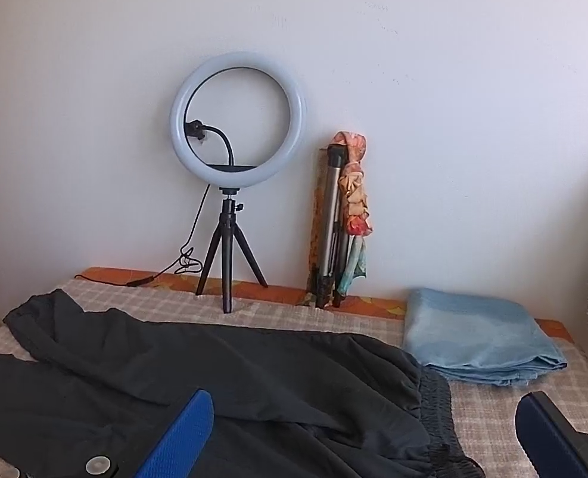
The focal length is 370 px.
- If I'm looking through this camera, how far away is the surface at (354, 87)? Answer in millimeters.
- 624 millimeters
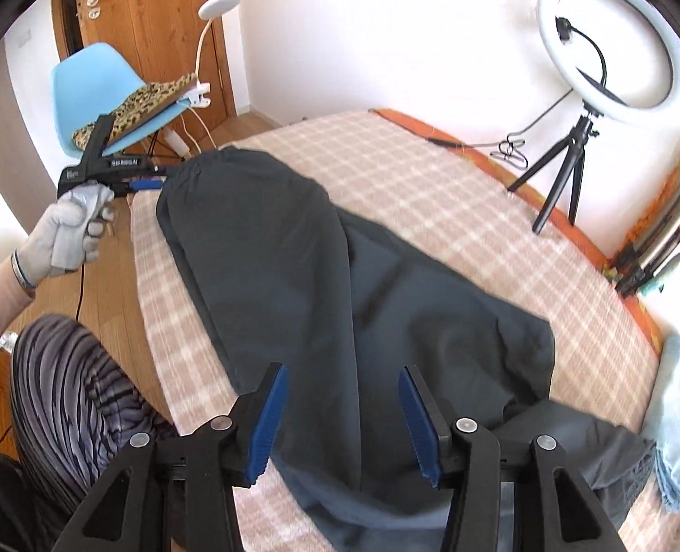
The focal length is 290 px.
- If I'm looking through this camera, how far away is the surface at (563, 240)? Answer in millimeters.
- 348 millimeters
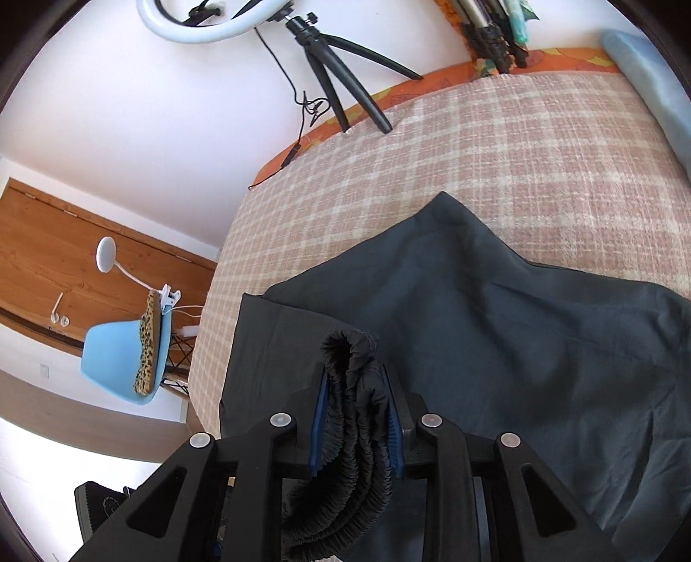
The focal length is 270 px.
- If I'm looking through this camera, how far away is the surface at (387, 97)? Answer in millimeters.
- 329 millimeters
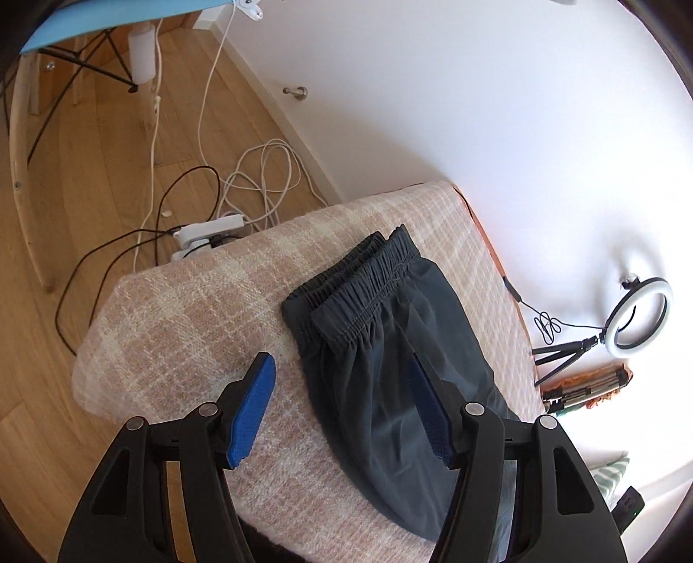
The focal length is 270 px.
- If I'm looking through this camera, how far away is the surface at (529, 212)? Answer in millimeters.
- 479 millimeters
